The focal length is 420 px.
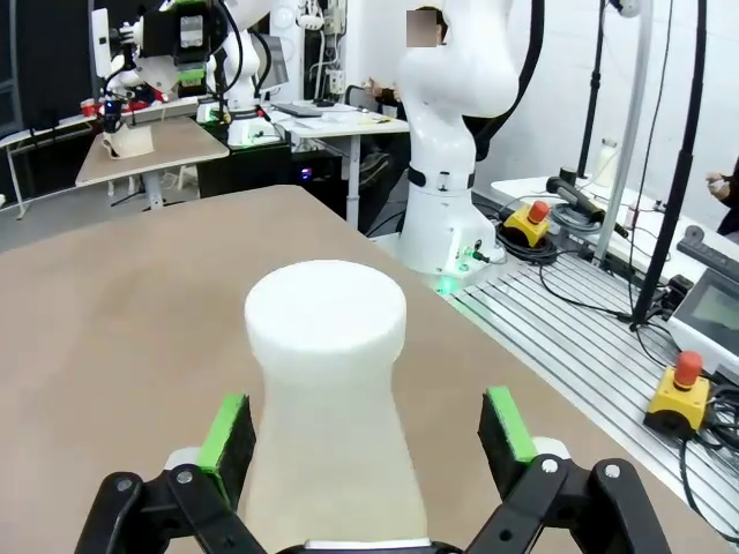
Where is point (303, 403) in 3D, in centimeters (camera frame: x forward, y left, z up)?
(11.8, 1.9, -3.5)

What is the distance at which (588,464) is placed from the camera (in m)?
0.257

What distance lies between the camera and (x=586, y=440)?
0.277 metres

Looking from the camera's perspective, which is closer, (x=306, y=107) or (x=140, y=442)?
(x=140, y=442)

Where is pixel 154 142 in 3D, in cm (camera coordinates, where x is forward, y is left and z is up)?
(161.3, 94.8, 62.9)

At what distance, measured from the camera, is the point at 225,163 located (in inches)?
59.80

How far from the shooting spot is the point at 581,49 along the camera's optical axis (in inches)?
76.71

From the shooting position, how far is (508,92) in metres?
0.537

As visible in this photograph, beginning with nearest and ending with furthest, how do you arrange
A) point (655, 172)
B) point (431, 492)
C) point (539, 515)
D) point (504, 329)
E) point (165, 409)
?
point (539, 515) → point (431, 492) → point (165, 409) → point (504, 329) → point (655, 172)

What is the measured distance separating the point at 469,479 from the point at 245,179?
156.0 cm

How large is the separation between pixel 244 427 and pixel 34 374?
326 mm

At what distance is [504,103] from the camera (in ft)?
1.782

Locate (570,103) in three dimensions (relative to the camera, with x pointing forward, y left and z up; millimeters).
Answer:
(2133, -1209, 1082)

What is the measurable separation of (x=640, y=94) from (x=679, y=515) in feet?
2.390

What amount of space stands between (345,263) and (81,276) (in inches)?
18.91

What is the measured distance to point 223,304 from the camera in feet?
1.372

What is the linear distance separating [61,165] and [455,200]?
411.5 cm

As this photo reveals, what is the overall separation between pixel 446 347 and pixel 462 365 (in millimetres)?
26

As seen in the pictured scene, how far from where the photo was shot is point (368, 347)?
111 mm

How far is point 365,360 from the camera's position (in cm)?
11.3

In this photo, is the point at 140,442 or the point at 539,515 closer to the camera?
the point at 539,515

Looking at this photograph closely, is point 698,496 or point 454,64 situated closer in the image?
point 698,496

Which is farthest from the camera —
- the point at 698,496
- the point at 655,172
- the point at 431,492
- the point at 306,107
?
the point at 306,107
